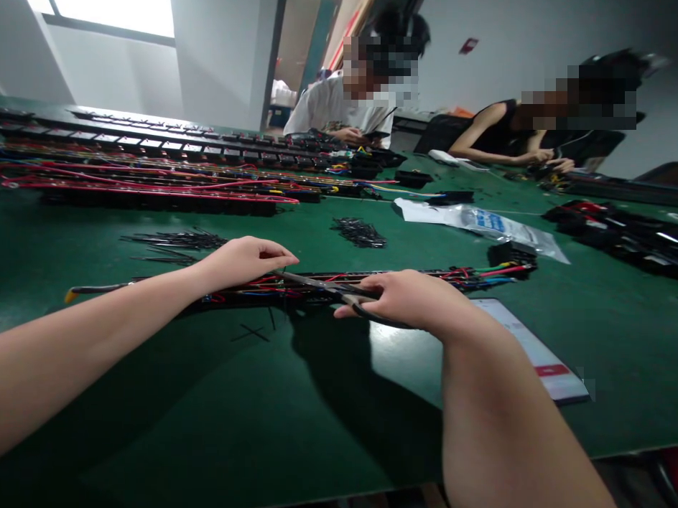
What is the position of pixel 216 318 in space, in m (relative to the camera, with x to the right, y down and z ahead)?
(-0.146, 0.105, 0.252)

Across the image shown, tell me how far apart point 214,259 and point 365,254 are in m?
0.290

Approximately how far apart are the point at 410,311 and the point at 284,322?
0.143 metres

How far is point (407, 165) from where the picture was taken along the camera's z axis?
1042mm

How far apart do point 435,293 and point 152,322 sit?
0.855ft

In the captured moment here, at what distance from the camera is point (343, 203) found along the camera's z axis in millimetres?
611

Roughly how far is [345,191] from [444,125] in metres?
1.453

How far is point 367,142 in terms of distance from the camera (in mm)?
1032

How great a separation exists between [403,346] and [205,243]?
34.2 cm

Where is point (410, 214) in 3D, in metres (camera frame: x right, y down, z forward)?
(0.167, -0.132, 0.646)

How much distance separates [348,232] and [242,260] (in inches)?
11.82

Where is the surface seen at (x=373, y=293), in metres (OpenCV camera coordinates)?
(0.037, 0.062, 0.293)

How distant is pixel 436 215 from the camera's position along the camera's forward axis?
26.61 inches

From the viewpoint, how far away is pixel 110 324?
143 millimetres

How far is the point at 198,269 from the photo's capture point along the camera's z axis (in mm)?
202

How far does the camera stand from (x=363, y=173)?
79.5 centimetres

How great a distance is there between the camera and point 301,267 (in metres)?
0.360

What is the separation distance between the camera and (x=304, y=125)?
1080 mm
